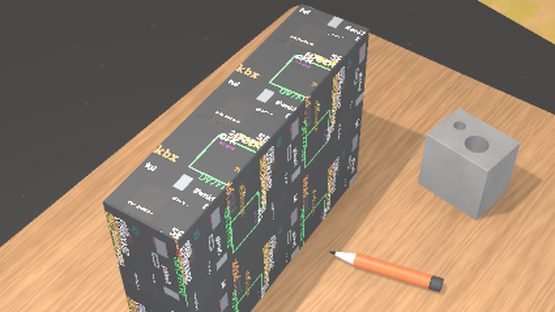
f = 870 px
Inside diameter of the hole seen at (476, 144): 2 cm
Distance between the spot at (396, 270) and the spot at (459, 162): 11 cm
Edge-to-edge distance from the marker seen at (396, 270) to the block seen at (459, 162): 8 cm
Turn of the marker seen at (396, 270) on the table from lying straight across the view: 21°
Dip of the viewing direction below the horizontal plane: 46°
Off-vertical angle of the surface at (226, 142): 90°
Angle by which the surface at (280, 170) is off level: 90°
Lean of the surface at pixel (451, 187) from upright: 0°
